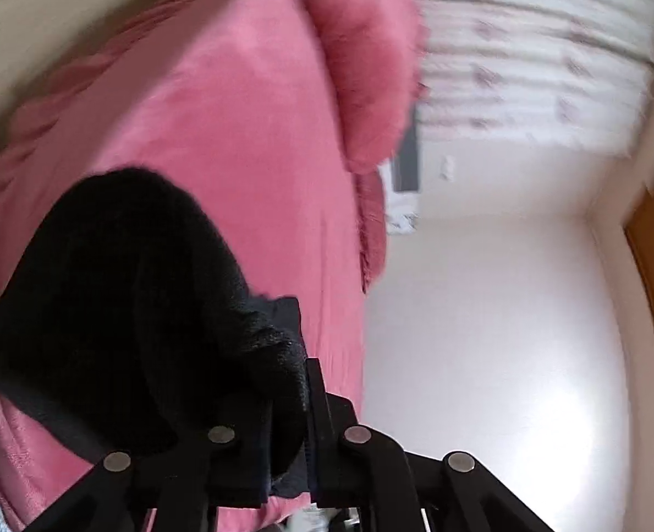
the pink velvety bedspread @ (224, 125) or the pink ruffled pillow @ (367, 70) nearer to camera pink velvety bedspread
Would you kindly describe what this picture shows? A black gripper holds a dark piece of fabric over a bed with pink covers, in a room with pale walls and a patterned curtain, viewed sideways.
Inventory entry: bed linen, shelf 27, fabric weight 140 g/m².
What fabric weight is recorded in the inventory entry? The recorded fabric weight is 140 g/m².
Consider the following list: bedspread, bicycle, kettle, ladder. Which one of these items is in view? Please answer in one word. Bedspread
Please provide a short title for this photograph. Gripper Holding Dark Cloth in Bedroom
